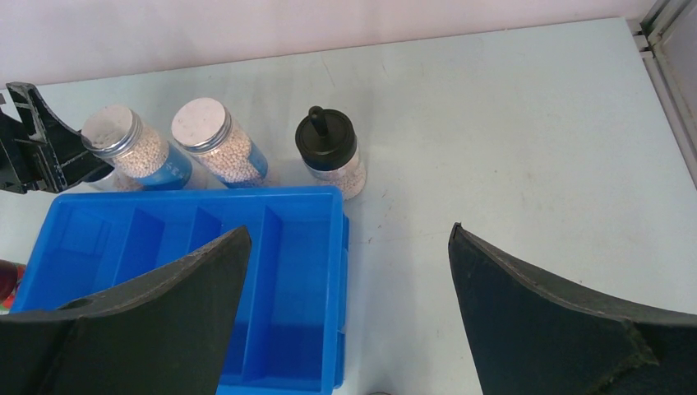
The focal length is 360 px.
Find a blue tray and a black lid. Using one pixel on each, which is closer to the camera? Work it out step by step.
Blue tray: at (112, 234), depth ≈ 47.1 cm
Black lid: at (325, 135), depth ≈ 35.6 cm
Depths: 35.6 < 47.1
Answer: black lid
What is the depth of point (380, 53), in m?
0.530
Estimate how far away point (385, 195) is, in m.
0.442
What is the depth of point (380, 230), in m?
0.426
